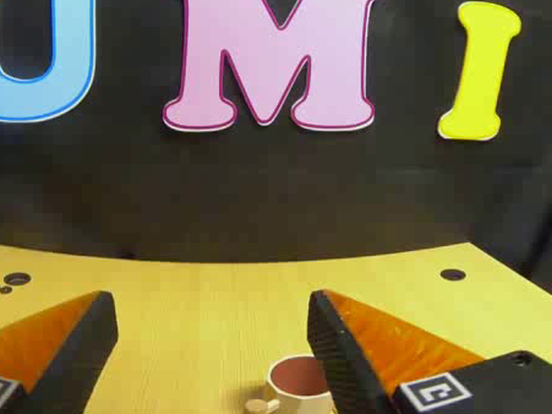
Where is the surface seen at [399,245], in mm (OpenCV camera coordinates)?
(258, 100, 794)

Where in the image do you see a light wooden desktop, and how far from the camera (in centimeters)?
(193,336), 54.5 centimeters

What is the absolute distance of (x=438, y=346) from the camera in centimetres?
11.2

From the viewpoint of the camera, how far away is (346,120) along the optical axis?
64.4cm

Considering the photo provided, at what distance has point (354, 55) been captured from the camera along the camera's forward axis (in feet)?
1.947

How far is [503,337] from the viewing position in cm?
52.6

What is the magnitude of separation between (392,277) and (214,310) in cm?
34.2

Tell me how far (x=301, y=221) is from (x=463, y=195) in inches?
13.80

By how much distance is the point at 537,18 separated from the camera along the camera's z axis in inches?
24.12

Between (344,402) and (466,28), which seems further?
(466,28)

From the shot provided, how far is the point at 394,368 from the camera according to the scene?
10.3 cm

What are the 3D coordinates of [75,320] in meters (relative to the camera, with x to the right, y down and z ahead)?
(-0.067, 0.049, 0.121)

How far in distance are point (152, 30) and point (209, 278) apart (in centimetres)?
49.5

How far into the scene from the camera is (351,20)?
563 mm

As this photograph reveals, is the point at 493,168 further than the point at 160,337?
Yes

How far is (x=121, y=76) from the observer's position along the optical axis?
1.765ft

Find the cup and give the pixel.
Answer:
(299, 395)

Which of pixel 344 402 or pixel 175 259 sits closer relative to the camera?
pixel 344 402

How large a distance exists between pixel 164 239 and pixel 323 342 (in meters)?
0.608
